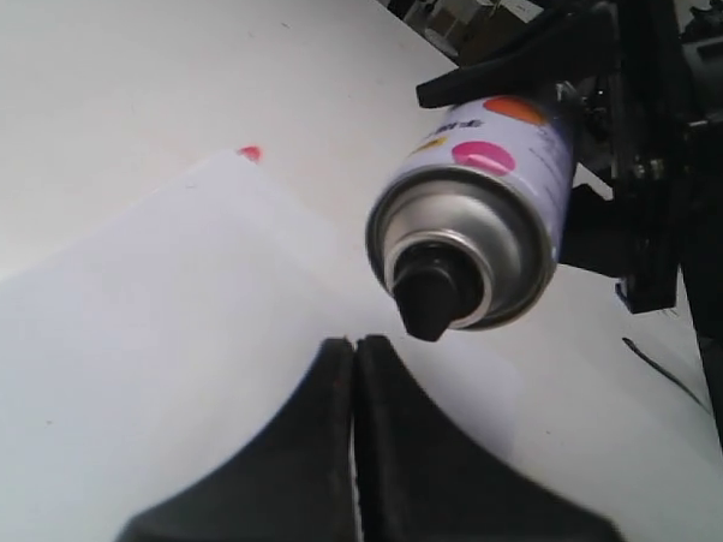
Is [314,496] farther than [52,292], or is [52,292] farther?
[52,292]

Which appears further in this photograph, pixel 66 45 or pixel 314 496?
pixel 66 45

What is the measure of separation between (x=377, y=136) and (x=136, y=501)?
0.36m

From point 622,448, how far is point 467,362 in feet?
0.40

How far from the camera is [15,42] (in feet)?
1.09

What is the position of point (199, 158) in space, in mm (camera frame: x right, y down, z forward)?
(-96, -67, 349)

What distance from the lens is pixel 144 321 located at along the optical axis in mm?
251

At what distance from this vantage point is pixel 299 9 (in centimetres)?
59.2

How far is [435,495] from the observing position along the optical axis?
0.06m

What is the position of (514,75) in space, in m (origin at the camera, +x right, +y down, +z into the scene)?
(0.058, -0.075, 0.225)

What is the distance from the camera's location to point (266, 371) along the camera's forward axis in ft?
0.88

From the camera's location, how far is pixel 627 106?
0.23 meters

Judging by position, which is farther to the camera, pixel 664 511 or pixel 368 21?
pixel 368 21

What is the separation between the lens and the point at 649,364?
48.8 cm

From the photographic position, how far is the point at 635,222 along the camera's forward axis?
0.813 ft

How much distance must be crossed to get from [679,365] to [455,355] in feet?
0.89

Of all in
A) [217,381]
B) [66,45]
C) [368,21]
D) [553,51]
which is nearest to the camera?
[553,51]

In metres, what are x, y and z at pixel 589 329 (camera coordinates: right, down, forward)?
(0.178, 0.046, 0.473)

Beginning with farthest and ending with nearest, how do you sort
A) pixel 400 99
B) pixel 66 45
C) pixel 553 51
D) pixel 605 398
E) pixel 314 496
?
pixel 400 99, pixel 605 398, pixel 66 45, pixel 553 51, pixel 314 496

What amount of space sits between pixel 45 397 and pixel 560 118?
21.3 cm

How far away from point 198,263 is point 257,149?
126 mm

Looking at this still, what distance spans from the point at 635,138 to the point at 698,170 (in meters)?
0.03

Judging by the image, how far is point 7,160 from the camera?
0.905ft
